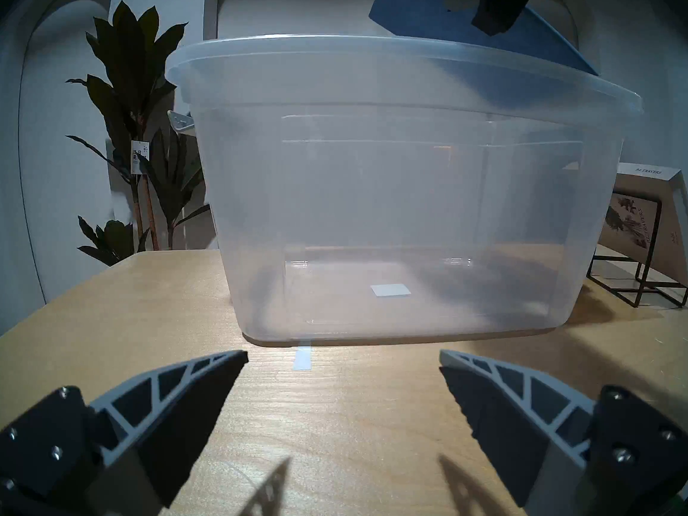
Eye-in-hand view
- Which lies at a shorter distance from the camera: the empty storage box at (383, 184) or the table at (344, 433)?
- It looks like the table is nearer.
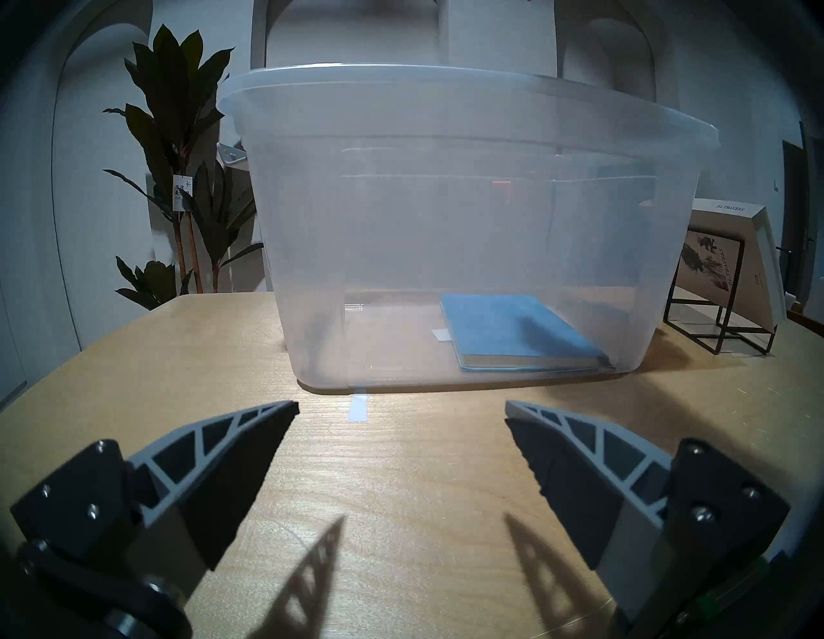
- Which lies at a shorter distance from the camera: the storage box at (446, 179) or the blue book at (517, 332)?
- It looks like the storage box is nearer.
